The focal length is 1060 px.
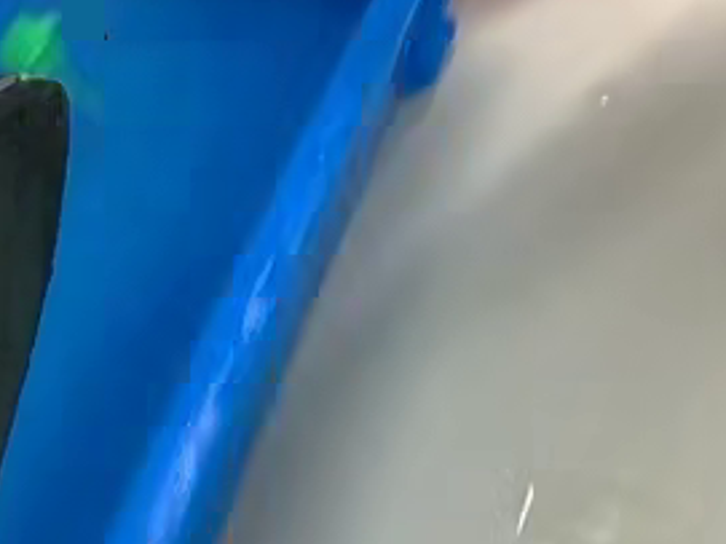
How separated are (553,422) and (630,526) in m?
0.030

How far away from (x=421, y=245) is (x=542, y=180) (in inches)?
1.95

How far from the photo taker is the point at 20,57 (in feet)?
1.013

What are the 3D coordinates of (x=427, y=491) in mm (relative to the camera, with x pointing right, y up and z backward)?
(14, -48, -239)

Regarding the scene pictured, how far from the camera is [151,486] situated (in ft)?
0.491

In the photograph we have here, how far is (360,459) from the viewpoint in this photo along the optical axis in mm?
242

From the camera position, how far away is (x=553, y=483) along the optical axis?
0.799 ft

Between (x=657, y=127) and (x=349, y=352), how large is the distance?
142mm

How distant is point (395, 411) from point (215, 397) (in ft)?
0.317

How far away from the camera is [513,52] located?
35.3cm

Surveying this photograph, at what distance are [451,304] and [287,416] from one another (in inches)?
2.21

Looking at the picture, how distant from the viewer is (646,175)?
0.321 meters

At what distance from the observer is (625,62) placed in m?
0.360

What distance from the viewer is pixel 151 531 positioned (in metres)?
0.146

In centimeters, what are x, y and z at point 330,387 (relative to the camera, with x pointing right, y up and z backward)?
(-0.8, -2.6, -25.1)

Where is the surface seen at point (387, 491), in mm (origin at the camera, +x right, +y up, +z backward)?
(5, -47, -238)

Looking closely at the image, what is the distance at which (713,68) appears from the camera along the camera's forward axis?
36.6 cm
